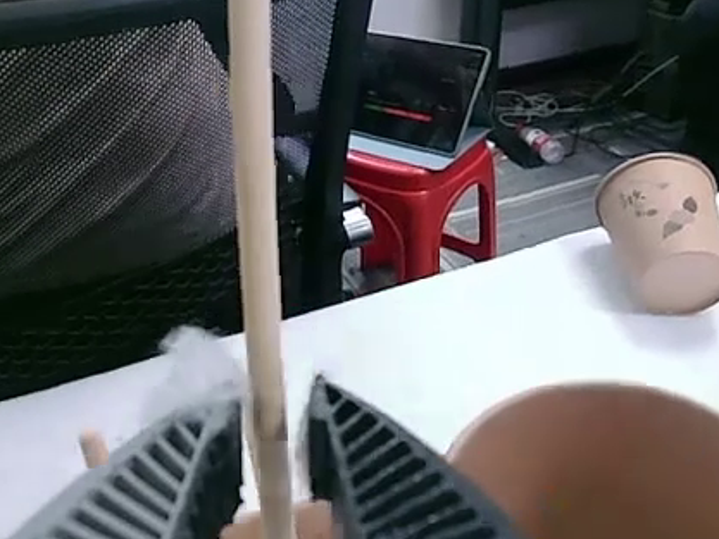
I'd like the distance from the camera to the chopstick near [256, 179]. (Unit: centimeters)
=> 14.5
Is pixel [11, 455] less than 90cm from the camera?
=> Yes.
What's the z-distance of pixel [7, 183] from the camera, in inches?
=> 22.6
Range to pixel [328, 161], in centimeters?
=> 68.5
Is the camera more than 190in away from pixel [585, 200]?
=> No.
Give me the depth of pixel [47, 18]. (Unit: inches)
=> 18.7
